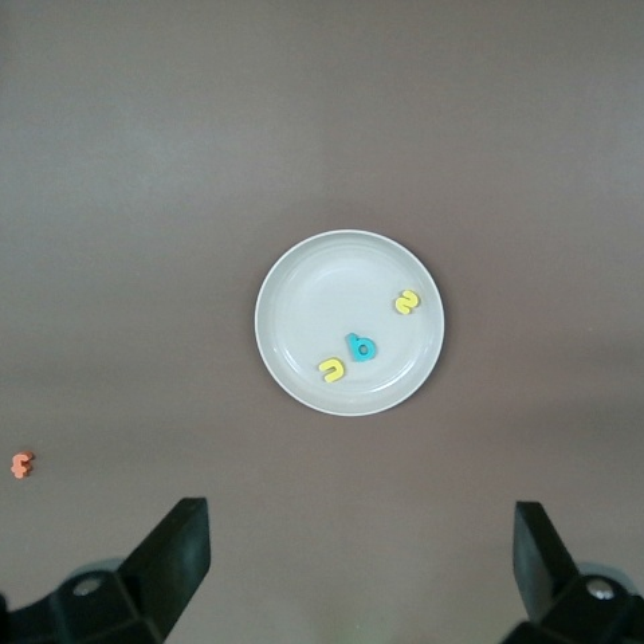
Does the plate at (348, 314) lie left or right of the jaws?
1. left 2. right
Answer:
1. left
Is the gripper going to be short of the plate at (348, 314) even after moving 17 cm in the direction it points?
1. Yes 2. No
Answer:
1. Yes
